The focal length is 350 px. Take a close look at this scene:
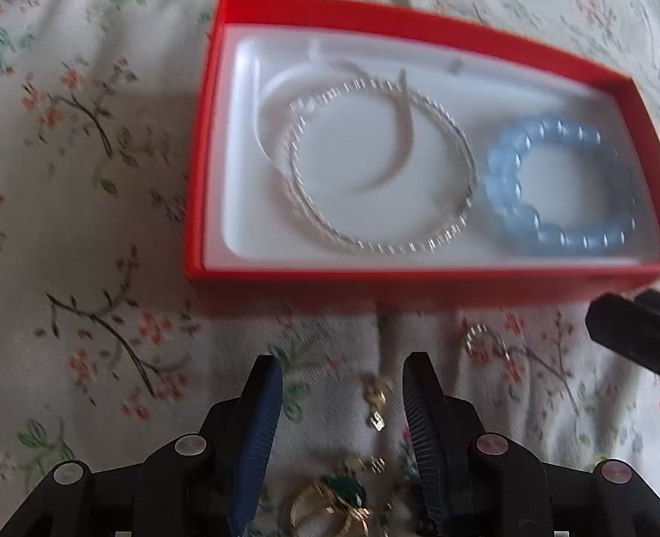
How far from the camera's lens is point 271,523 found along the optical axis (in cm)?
12.2

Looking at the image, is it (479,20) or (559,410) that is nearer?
(559,410)

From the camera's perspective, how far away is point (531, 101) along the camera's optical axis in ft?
0.469

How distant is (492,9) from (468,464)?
29.4cm

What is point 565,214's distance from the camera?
0.431 ft

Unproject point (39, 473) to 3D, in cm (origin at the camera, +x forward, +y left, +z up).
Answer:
(10.5, 10.3, -7.3)

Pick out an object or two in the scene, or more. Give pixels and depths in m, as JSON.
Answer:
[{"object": "red box", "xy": [436, 280], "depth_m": 0.106}]

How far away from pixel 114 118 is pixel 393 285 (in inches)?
5.20

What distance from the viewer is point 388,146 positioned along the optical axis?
0.433ft

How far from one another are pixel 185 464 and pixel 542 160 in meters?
0.150

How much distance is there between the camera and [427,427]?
87 mm

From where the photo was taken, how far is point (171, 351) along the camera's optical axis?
0.434 feet

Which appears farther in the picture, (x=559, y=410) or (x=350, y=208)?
(x=559, y=410)

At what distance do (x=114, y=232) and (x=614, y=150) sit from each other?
7.93 inches

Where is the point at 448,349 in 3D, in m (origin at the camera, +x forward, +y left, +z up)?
(0.155, -0.046, -0.032)

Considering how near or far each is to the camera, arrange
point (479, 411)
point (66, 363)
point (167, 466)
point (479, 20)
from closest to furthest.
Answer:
point (167, 466) < point (66, 363) < point (479, 411) < point (479, 20)

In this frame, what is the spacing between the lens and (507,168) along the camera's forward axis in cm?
13.1

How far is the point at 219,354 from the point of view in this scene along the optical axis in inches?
5.39
